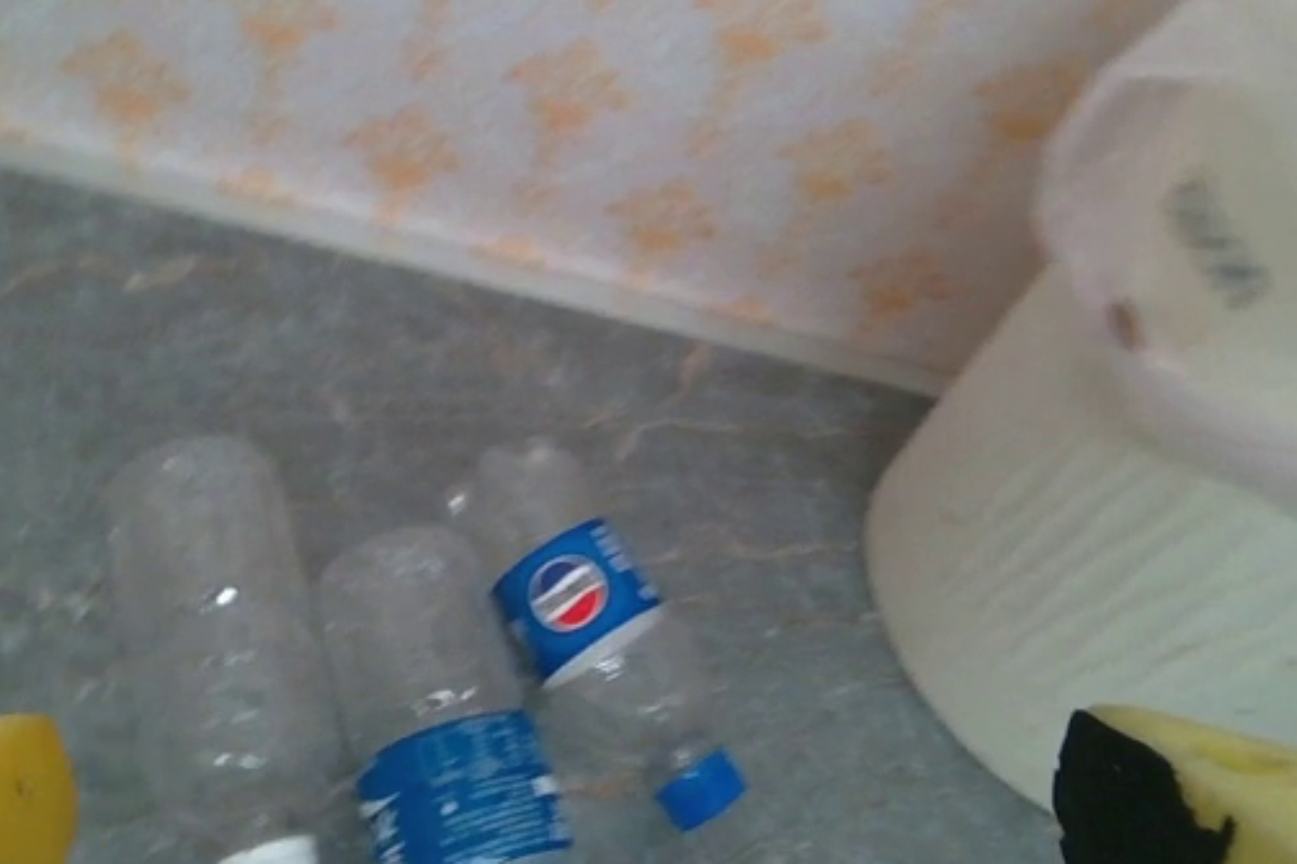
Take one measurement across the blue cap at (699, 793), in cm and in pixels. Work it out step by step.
Real span ~ 3.1 cm
Edge pixels: (668, 817), (736, 766)
Span in pixels = sqrt((736 - 668)**2 + (817 - 766)**2) = 85 px
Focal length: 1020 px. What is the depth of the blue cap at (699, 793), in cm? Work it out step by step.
Depth = focal length * real span / span in pixels = 1020 * 3.1 / 85 = 37.2 cm
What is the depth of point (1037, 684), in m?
0.395
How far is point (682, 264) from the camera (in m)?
0.573
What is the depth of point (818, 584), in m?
0.476
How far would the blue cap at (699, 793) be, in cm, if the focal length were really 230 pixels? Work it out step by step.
Depth = focal length * real span / span in pixels = 230 * 3.1 / 85 = 8.4 cm
